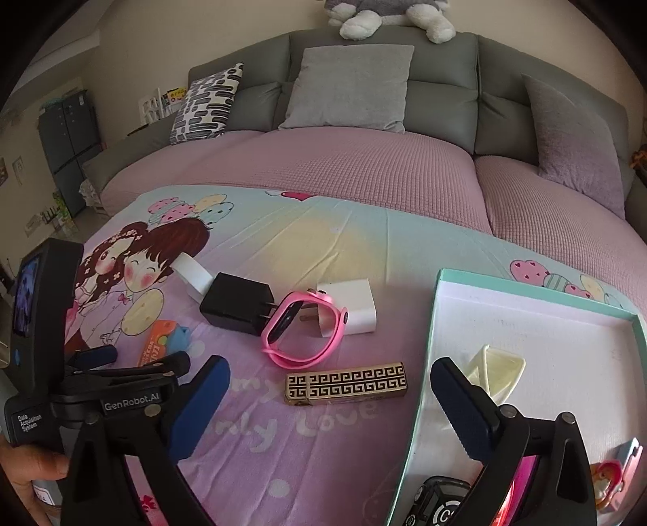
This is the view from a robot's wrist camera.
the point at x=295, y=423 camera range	14.7 cm.
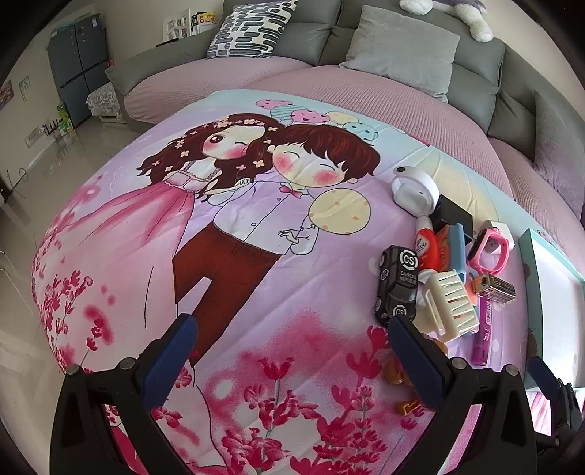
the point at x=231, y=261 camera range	18.7 cm.
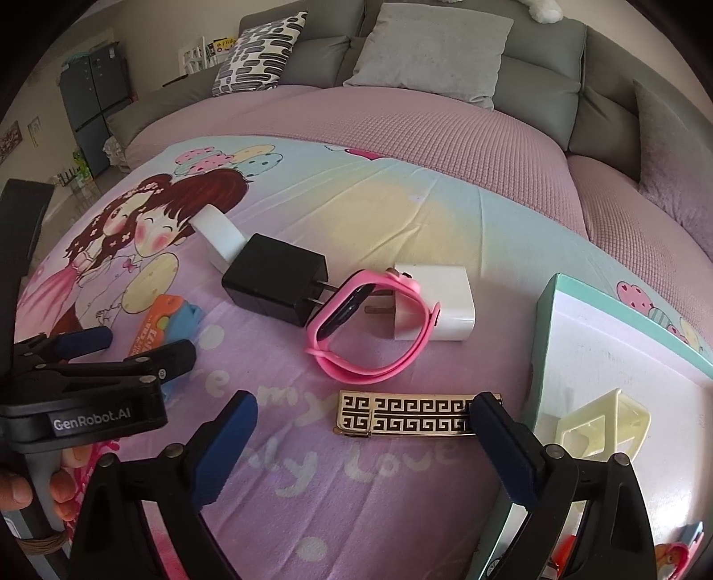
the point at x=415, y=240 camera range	19.0 cm.
